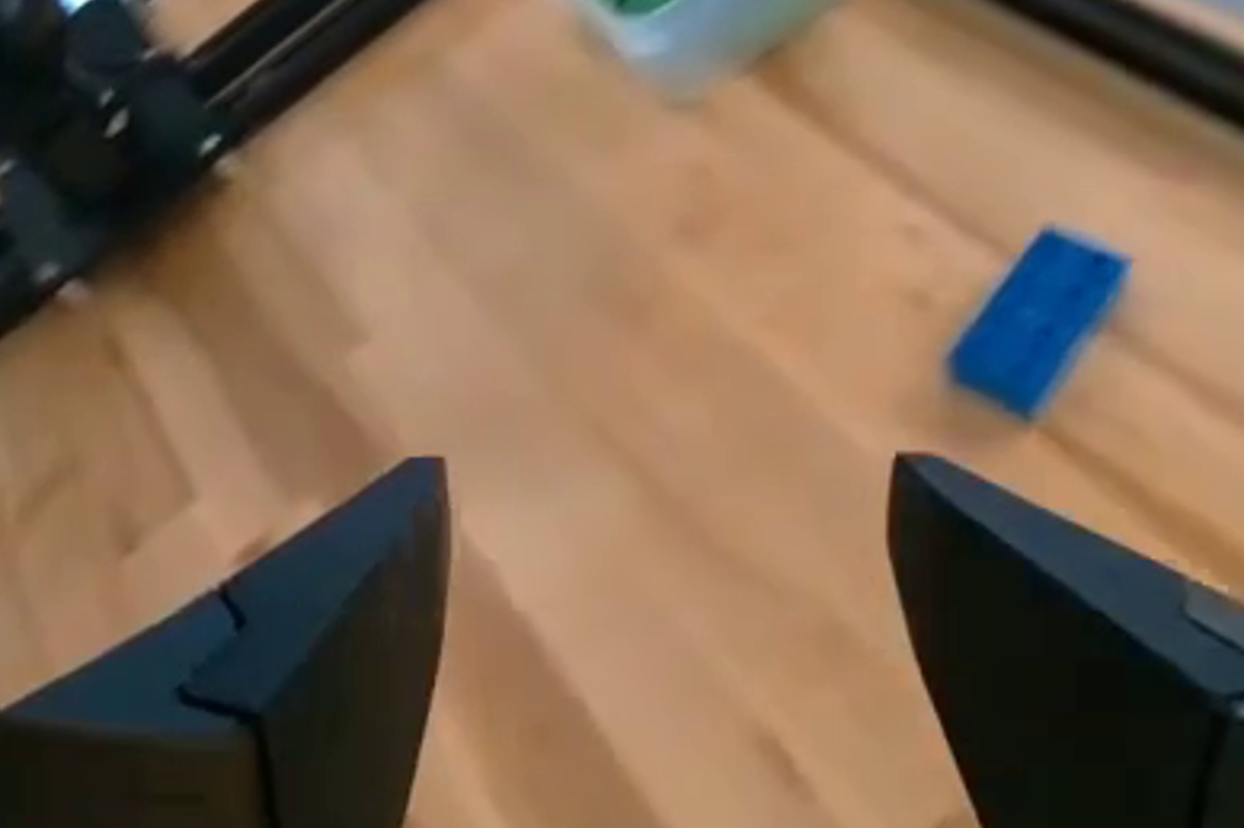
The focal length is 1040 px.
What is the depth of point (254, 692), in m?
0.061
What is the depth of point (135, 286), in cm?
55.1
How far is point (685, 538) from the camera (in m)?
0.381
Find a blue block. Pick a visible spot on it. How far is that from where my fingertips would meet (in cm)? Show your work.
Where the fingertips would meet: pixel (685, 495), depth ≈ 10.9 cm
Blue block: pixel (1040, 318), depth ≈ 35.8 cm
Forward = object depth - fingertip depth = 35.8 - 10.9 = 24.9 cm
Right of the fingertips ≈ 14.7 cm
Down from the fingertips ≈ -1.8 cm
Straight-line distance = √(forward² + right² + down²) = √(24.9² + 14.7² + (-1.8)²) = 29.0 cm
